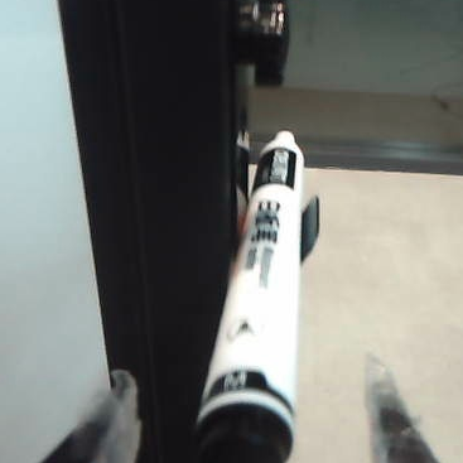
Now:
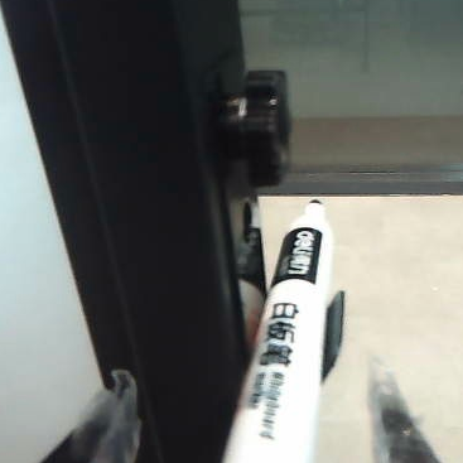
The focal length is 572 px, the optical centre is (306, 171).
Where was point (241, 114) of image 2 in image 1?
[255, 17]
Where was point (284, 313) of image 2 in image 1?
[269, 207]
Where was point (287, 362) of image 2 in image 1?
[274, 240]
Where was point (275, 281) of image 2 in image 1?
[257, 187]
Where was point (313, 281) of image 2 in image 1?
[291, 187]
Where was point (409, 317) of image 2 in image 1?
[338, 284]
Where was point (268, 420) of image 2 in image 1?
[263, 277]
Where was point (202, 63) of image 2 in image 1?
out of view
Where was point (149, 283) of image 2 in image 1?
[162, 162]
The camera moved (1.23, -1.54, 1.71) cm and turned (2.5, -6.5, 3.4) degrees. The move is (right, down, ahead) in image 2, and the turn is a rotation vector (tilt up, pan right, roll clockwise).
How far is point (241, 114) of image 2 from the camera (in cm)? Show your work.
Match in image 1: (255, 17)
Lens distortion: small
Without the rotation = (255, 17) rotated by (-2.5, 6.5, -3.4) degrees = (312, 45)
Parallax in x = 312 - 241 = 71 px
Pixels from centre = 312 - 306 = 6 px
Depth = (focal length * move right - pixels from centre * move ahead) / parallax = (572 * 1.23 - 6 * 1.71) / 71 = (703.56 - 10.26) / 71 = 693.3 / 71 = 9.8 cm
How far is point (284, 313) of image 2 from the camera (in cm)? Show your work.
Match in image 1: (269, 207)
Lens distortion: small
Without the rotation = (269, 207) rotated by (-2.5, 6.5, -3.4) degrees = (337, 232)
Parallax in y = 232 - 313 = -81 px
Pixels from centre = 232 - 171 = 61 px
Depth = (focal length * move down - pixels from centre * move ahead) / parallax = (572 * (-1.54) - 61 * 1.71) / (-81) = (-880.88 - 104.31) / (-81) = -985.19 / (-81) = 12.2 cm
